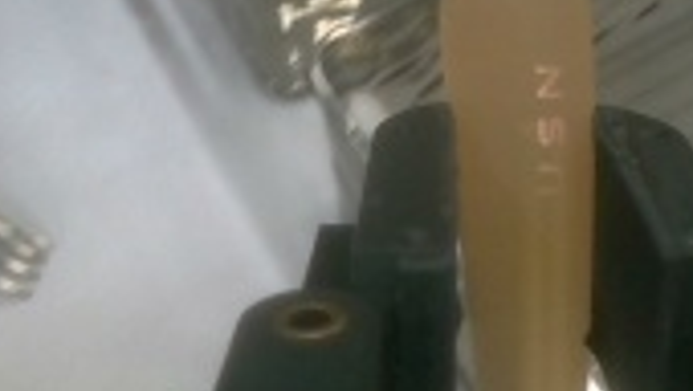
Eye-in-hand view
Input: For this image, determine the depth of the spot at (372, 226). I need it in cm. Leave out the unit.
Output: 7.6
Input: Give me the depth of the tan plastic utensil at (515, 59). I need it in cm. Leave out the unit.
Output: 8.4
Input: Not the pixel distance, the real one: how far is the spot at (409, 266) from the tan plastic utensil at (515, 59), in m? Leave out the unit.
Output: 0.026
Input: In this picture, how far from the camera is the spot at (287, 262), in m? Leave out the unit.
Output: 0.256
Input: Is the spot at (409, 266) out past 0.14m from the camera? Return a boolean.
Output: false
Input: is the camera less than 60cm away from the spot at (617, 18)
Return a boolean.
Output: true
